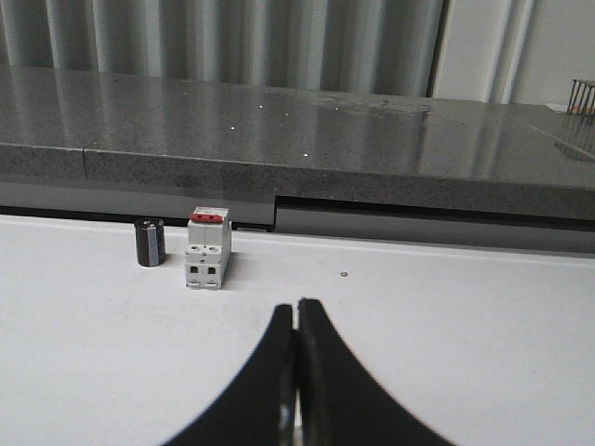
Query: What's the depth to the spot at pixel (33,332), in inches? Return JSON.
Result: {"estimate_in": 15.4}
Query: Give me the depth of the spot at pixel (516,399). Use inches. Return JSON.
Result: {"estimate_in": 14.1}
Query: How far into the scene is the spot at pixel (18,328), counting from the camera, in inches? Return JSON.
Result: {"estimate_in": 15.5}
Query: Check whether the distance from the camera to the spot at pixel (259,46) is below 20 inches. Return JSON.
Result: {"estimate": false}
